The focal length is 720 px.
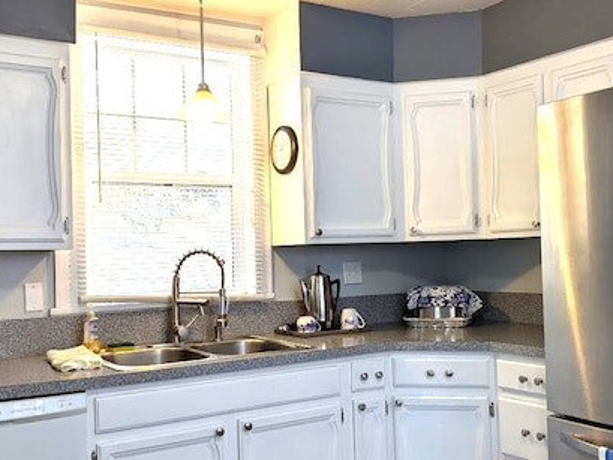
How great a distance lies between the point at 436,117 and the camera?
3.44 metres

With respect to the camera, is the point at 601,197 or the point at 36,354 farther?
the point at 36,354

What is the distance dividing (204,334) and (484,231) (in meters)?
1.37

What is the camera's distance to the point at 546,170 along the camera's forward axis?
8.09 feet

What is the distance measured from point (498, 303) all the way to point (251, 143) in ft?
4.87

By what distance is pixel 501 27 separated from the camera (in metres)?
3.36

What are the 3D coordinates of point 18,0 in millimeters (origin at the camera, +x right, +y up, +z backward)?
(-1053, 839, -2708)

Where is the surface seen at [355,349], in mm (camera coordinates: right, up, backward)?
(198, -480, -2877)

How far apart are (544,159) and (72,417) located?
5.84 ft

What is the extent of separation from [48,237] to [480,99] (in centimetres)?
200

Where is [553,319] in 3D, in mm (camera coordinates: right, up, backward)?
(835, -304, -2411)

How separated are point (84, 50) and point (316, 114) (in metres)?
1.04

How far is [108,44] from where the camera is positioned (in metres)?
3.21

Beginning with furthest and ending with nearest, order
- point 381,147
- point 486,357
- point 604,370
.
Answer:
1. point 381,147
2. point 486,357
3. point 604,370

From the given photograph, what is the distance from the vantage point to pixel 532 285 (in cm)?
349

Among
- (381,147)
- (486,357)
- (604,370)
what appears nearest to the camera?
(604,370)

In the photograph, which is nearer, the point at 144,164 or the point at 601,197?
the point at 601,197

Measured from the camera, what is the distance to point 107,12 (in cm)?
319

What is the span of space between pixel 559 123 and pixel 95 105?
6.31ft

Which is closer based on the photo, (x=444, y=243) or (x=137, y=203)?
(x=137, y=203)

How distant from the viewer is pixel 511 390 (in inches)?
110

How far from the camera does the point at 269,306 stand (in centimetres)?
347

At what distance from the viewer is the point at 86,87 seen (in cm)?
316
